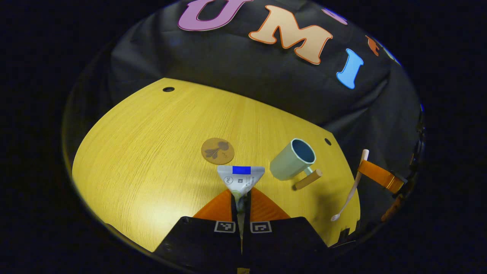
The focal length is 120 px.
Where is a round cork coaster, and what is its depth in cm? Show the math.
Position in the image: (218, 150)
Opposite edges: (201, 147), (234, 155)
Size in pixels = sqrt((234 - 201)^2 + (155 - 147)^2) = 34 px
True size: about 8.2 cm
Distance = focal length * true size / size in pixels = 120 * 8.2 / 34 = 28.9 cm
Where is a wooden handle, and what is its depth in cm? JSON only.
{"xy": [308, 179], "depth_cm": 22.4}
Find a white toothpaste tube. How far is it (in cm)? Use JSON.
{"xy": [240, 177], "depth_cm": 12.8}
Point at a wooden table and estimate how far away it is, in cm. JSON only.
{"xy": [152, 144], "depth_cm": 22.9}
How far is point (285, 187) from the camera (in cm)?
27.0
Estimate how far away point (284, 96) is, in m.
0.546
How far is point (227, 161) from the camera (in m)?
0.271
